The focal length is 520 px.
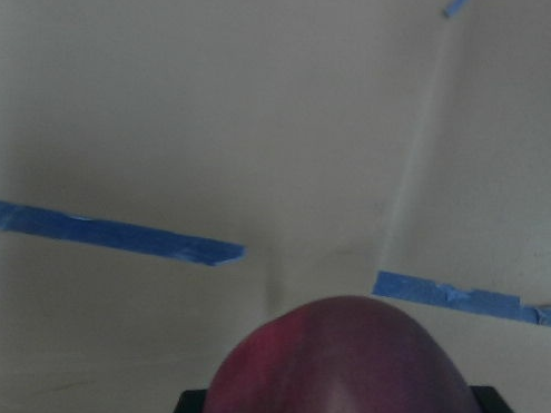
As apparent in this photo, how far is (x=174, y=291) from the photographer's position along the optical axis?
0.191 meters

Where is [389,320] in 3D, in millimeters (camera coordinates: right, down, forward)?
(36, 36, 161)

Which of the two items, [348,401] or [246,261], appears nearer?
[348,401]

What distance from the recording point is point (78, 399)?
7.75 inches

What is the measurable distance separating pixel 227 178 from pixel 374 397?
0.090 meters

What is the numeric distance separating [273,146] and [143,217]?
0.053 meters

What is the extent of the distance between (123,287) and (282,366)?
0.079 metres

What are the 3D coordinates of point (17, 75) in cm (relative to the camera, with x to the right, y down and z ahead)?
(-8.5, -4.3, 17.4)

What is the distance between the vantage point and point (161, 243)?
18.7 cm

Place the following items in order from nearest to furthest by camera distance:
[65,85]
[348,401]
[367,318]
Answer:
[348,401], [367,318], [65,85]

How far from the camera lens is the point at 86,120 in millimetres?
178

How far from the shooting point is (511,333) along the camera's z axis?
201 mm

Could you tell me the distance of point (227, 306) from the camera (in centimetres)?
19.3

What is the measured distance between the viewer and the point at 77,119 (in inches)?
6.98

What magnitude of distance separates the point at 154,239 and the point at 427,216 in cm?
10.0

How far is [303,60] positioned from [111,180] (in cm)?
7.8

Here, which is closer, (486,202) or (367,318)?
(367,318)

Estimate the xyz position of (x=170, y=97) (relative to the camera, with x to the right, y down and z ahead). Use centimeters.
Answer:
(-3.5, -3.7, 17.7)

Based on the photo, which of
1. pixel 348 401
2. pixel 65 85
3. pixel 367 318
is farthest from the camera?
pixel 65 85

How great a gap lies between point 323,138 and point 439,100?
0.142 feet

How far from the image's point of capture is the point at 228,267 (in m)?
0.190

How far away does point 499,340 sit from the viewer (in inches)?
7.91
